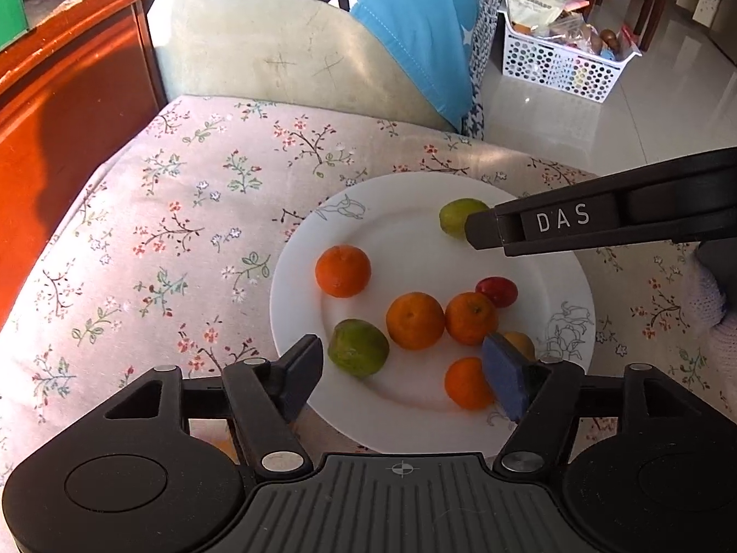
Question: If a cover slid in from the right edge of the image, would the red tomato located at (502, 291) be hidden before or after the green fruit located at (358, 345)?
Answer: Before.

Question: Is the red tomato located at (502, 291)'s pixel column index in the image higher than the green fruit located at (358, 345)'s?
Answer: Yes.

